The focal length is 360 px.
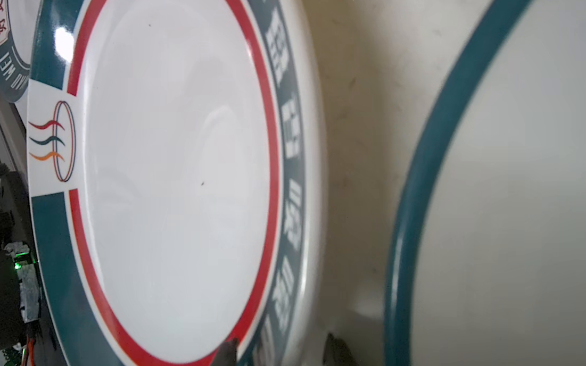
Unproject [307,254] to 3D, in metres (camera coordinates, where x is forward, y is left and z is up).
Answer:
(0.072, -0.003, -0.013)

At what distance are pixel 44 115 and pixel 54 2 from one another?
0.06 m

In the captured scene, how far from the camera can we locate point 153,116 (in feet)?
0.45

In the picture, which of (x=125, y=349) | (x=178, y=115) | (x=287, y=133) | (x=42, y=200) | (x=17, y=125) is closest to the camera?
(x=287, y=133)

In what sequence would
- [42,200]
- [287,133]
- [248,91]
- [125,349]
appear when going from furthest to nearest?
1. [42,200]
2. [125,349]
3. [248,91]
4. [287,133]

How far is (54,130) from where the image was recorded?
0.19m

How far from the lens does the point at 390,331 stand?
8.3cm

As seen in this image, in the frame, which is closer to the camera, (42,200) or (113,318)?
(113,318)

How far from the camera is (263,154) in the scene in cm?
9.9

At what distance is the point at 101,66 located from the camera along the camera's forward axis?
0.16 m

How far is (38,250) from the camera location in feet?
0.64

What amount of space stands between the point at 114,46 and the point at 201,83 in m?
0.07

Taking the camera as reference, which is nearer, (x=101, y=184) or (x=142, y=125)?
(x=142, y=125)

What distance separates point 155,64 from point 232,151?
0.176ft

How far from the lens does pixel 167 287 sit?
0.14 meters

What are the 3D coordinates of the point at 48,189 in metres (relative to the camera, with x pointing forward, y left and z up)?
(0.190, 0.132, -0.002)

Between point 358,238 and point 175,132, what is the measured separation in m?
0.08

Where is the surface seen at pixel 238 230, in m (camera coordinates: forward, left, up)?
(0.110, 0.017, -0.013)

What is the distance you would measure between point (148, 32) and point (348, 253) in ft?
0.35

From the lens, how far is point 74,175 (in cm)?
18.3

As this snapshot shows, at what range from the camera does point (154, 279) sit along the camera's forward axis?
14.7 cm

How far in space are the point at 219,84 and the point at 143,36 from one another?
0.166 feet
